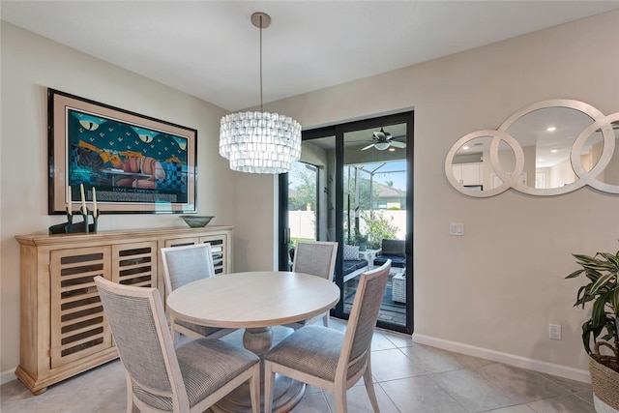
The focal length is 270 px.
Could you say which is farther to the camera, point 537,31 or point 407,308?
point 407,308

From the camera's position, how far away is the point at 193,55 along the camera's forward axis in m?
2.46

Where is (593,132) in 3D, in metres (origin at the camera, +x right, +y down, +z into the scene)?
(2.05, -0.53, 1.95)

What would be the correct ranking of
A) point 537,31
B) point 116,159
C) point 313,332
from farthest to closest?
point 116,159 → point 537,31 → point 313,332

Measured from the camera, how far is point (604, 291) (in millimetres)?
1573

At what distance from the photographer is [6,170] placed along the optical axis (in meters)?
1.98

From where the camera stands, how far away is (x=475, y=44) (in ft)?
7.57

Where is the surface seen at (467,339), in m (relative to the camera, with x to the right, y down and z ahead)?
(1.39, 1.17, 2.37)

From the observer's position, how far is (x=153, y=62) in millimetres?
2572

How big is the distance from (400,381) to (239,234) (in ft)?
8.75

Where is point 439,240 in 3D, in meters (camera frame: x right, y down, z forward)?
(1.21, 0.32, 2.51)

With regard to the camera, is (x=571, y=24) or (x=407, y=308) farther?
(x=407, y=308)

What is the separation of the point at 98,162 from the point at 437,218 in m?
3.18

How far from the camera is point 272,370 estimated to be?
153cm

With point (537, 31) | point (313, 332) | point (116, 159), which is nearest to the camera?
point (313, 332)

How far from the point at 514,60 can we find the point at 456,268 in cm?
180

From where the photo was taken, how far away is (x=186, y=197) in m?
3.25

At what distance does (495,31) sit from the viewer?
2.13m

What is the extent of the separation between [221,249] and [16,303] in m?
1.67

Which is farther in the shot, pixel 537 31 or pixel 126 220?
pixel 126 220

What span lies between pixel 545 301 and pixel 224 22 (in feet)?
10.6

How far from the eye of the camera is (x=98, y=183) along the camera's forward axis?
2473mm

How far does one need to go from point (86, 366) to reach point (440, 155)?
342cm
